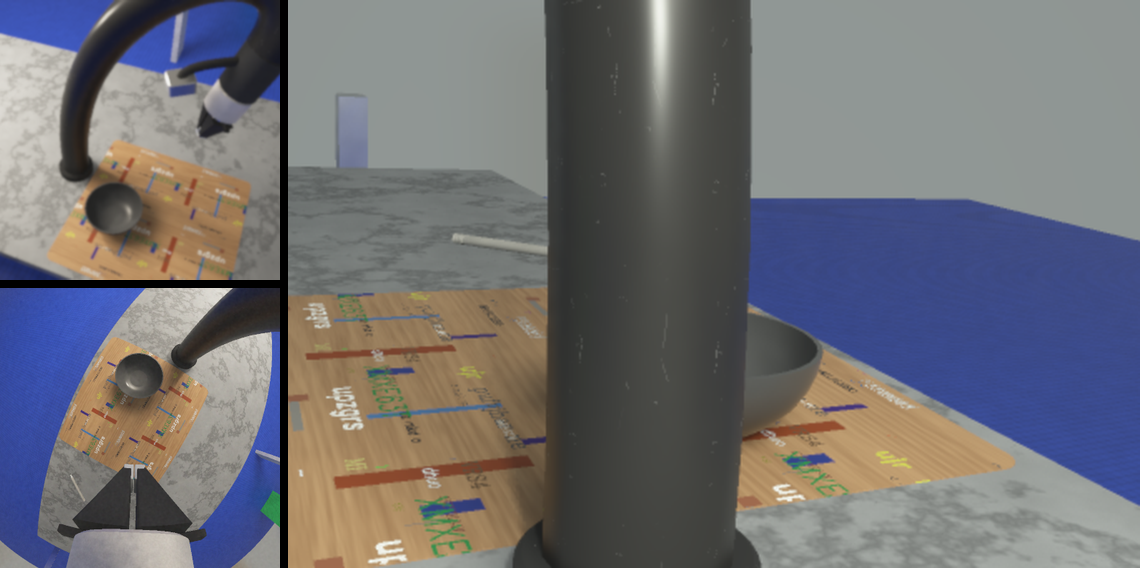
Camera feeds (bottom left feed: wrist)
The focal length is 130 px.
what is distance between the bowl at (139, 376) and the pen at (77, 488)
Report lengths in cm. 44.3 centimeters
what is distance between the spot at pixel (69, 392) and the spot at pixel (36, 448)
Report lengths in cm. 62.9 centimeters
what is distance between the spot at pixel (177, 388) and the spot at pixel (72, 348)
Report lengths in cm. 104.4 centimeters
